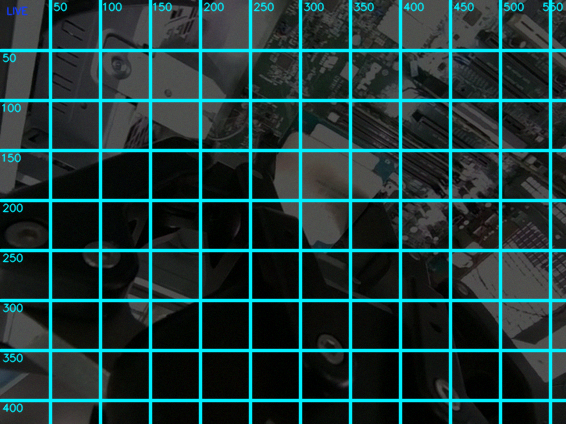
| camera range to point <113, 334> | 6.6 cm |
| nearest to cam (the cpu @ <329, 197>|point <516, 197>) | The cpu @ <329, 197> |
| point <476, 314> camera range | 10.6 cm |
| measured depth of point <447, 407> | 6.7 cm |
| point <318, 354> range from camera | 6.3 cm |
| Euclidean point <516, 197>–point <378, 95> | 18.0 cm |
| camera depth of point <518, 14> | 27.8 cm |
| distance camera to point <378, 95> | 32.1 cm |
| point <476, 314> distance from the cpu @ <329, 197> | 6.8 cm |
